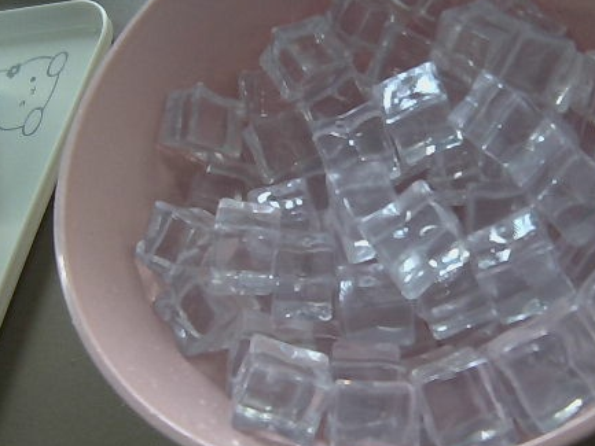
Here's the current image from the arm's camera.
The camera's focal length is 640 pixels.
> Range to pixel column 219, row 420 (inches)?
Looks like 6.8 inches.
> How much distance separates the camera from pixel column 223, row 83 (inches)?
Pixel column 223, row 83 sits about 9.6 inches away.
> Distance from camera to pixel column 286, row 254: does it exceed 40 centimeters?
Nope
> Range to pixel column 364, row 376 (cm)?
I'd say 18.2 centimeters.
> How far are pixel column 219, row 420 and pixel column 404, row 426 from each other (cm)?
My estimate is 4.9 centimeters.
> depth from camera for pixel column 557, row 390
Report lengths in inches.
Looks like 5.7 inches.
